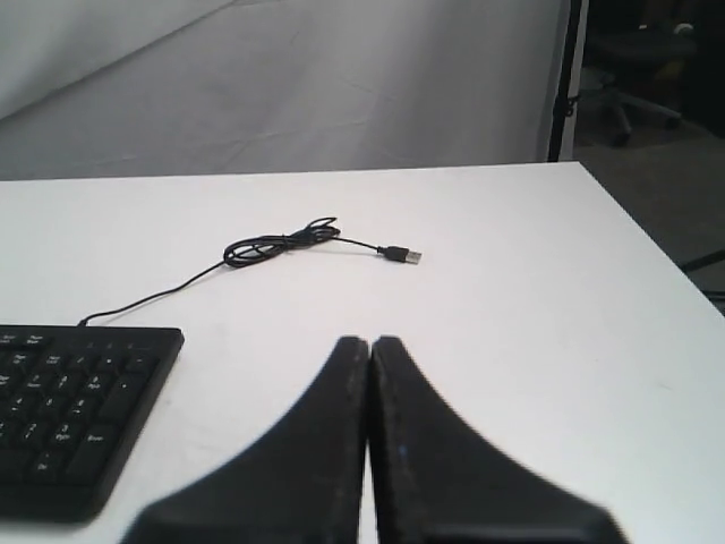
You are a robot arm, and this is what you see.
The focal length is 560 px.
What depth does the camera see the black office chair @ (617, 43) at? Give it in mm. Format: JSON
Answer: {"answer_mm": 2739}
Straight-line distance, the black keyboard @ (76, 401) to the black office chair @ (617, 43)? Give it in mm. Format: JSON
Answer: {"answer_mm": 2991}
